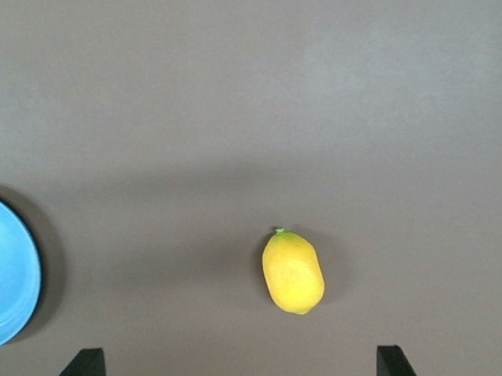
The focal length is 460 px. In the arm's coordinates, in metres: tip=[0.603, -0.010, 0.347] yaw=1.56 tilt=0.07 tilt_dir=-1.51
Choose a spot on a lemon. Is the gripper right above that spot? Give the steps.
Lemon: pixel (289, 257)
Going straight down, the gripper lands at: (281, 201)
Error right in the image ≈ 0.010 m
Error up in the image ≈ -0.048 m
Image right, in the arm's axes = (cos(yaw), sin(yaw)) = (cos(1.56), sin(1.56)) = (0.011, 1.000)
Image up, in the arm's axes = (-sin(yaw), cos(yaw)) = (-1.000, 0.011)
Move = error right × image right + error up × image up = 0.010 × (0.011, 1.000) + (-0.048) × (-1.000, 0.011) = (0.048, 0.009) m
New position = tip + move = (0.603, -0.010) + (0.048, 0.009) = (0.651, -0.001) m
Distance to move = √(0.048² + 0.009²) = 0.049 m
Lined up (within 0.02 m)? 0.049 ≥ 0.02, so no
